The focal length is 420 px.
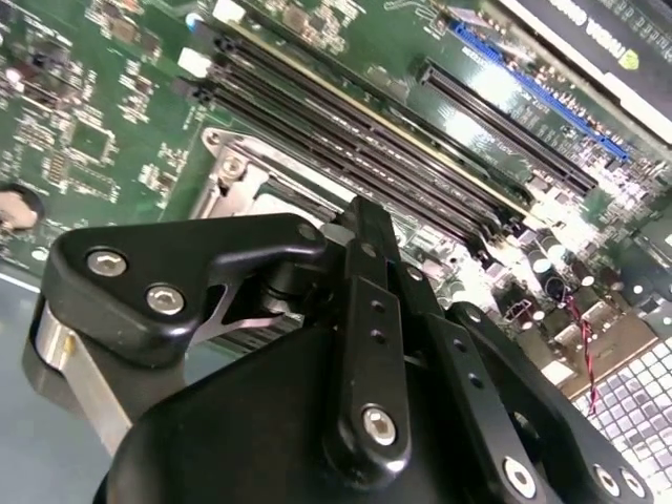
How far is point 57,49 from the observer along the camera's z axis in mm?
157

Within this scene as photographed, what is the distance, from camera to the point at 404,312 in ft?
0.347

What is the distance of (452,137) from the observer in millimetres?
172

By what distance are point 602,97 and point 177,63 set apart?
0.142m

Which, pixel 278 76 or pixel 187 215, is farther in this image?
pixel 187 215

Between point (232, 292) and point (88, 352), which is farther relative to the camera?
point (232, 292)

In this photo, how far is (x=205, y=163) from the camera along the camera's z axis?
18.1 cm

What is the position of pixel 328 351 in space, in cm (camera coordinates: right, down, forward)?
(-0.1, 2.0, 8.2)

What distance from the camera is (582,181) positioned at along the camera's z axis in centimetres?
17.2

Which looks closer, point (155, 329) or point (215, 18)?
point (155, 329)

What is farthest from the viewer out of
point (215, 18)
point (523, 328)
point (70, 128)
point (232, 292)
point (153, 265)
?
point (523, 328)

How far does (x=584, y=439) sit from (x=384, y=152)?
12.4cm

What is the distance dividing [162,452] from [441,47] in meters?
0.156

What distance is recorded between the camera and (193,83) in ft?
0.485

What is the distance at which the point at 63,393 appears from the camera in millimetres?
78

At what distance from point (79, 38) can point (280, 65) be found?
0.077 meters

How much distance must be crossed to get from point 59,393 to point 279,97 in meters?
0.124

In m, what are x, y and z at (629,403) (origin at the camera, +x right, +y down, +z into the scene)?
(0.182, 0.095, 0.254)

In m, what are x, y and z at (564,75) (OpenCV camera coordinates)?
(0.052, -0.040, 0.093)

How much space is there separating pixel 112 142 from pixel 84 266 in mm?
130

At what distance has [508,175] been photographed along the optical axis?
0.182 metres

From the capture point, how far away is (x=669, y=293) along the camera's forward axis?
0.184 meters

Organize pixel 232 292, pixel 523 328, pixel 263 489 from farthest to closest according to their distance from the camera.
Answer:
1. pixel 523 328
2. pixel 232 292
3. pixel 263 489
